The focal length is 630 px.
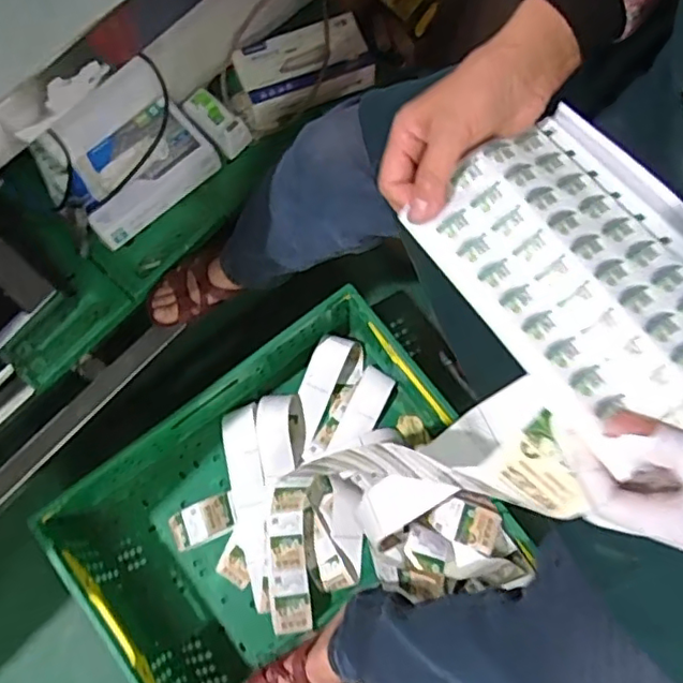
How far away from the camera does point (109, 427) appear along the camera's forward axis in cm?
116.7

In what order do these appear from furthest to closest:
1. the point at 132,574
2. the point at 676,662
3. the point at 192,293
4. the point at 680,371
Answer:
the point at 132,574 > the point at 192,293 > the point at 676,662 > the point at 680,371

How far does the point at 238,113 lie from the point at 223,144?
92 mm

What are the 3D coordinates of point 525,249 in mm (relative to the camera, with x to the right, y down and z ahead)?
(113, -57, 386)

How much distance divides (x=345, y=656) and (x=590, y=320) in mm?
571

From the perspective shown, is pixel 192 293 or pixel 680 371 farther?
pixel 192 293

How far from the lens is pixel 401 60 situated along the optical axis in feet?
3.390

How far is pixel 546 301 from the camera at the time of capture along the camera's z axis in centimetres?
37.9

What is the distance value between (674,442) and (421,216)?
19.5 cm

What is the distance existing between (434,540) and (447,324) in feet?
1.502

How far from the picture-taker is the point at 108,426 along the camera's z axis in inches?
45.91

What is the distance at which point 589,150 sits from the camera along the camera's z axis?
1.359 feet

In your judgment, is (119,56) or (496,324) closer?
(496,324)

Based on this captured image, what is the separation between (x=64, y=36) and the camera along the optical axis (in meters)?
0.424

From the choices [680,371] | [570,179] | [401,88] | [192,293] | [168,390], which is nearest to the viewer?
[680,371]

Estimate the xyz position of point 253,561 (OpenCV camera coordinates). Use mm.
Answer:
(-149, 372, 1066)

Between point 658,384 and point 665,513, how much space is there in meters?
0.069

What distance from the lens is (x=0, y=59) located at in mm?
418

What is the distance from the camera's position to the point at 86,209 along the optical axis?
3.046 feet

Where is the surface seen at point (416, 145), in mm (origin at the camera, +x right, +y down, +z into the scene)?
(48, -126, 403)

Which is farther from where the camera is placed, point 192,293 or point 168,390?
point 168,390

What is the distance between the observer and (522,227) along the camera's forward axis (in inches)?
15.27

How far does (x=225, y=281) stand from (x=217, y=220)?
0.140 m
